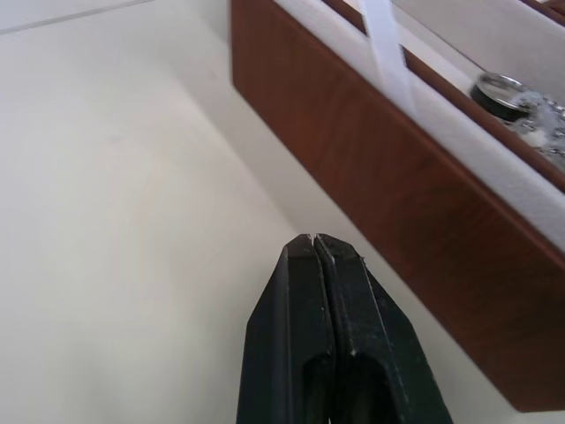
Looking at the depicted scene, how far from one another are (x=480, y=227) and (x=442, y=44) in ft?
0.510

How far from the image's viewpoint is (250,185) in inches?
5.35

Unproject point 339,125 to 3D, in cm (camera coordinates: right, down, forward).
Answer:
(1.8, -2.8, 11.3)

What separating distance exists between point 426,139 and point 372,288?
42 mm

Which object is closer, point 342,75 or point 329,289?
point 329,289

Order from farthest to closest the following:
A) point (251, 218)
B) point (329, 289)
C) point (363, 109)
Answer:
point (251, 218) → point (363, 109) → point (329, 289)

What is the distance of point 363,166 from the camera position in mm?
112

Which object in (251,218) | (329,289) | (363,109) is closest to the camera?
(329,289)

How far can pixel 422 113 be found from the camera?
0.086 metres

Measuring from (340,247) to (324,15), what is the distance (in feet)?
0.230

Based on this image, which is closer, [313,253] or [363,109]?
[313,253]

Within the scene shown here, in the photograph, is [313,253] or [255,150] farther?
[255,150]

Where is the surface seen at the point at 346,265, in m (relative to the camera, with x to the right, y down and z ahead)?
(0.013, 0.011, 0.072)

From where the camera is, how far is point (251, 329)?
65 mm

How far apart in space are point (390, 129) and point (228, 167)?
0.227 feet

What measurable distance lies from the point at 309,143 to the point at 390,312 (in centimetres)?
8.4

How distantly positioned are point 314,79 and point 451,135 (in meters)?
0.049

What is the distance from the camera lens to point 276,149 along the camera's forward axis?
0.148m

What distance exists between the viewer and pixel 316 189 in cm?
13.9

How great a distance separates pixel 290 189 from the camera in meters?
0.137

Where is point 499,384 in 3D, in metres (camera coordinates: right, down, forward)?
(0.065, 0.053, 0.105)

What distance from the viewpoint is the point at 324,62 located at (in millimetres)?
104

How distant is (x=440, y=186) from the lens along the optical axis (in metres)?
0.088
